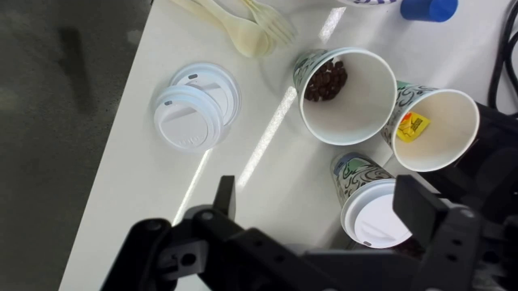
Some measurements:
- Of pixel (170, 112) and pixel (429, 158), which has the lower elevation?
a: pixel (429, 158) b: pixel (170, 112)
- b
